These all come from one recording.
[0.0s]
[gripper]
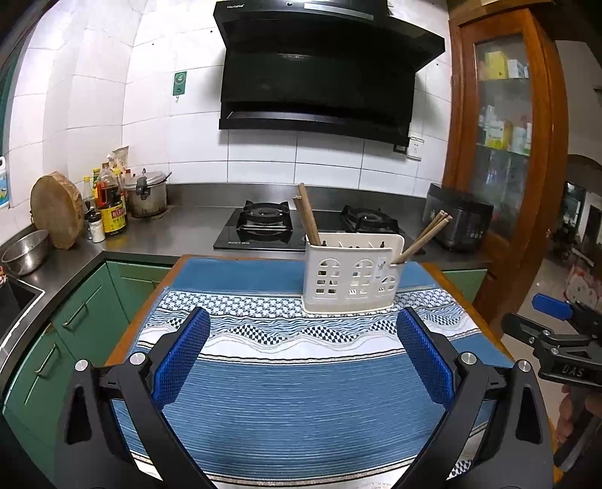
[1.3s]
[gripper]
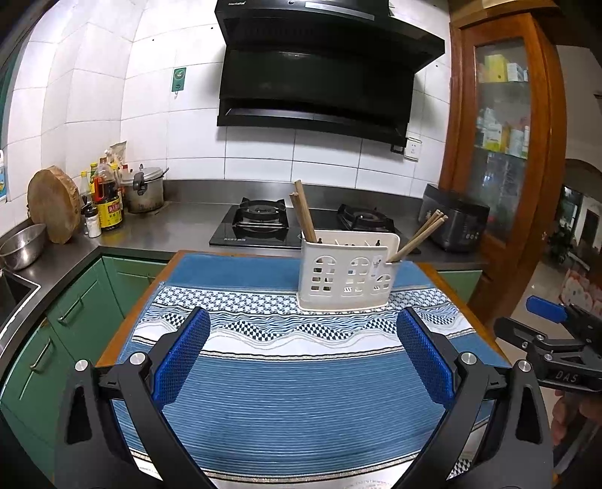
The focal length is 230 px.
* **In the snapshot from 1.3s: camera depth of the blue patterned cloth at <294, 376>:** 29.5 centimetres
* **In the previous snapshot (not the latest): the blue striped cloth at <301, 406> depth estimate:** 25.3 centimetres
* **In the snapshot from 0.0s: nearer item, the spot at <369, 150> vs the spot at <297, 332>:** The spot at <297, 332>
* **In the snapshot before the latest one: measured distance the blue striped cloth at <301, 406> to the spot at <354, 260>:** 24.8 centimetres
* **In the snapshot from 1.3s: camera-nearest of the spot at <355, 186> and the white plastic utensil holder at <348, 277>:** The white plastic utensil holder at <348, 277>
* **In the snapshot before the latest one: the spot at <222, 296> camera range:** 45.4 centimetres
